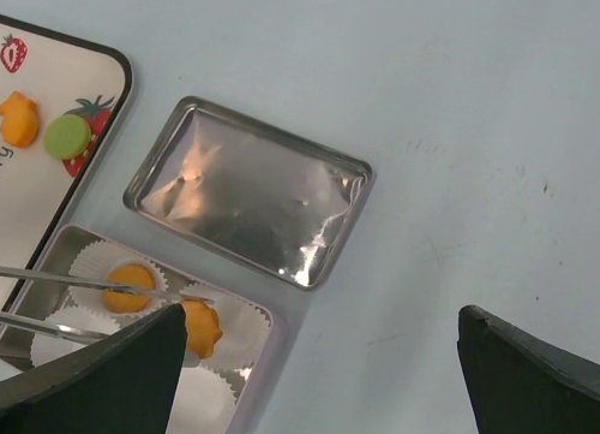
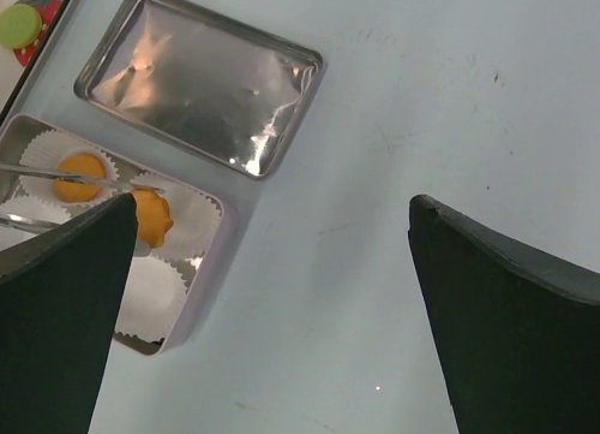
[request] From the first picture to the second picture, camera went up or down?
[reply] down
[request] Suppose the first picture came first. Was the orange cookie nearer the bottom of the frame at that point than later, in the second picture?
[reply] yes
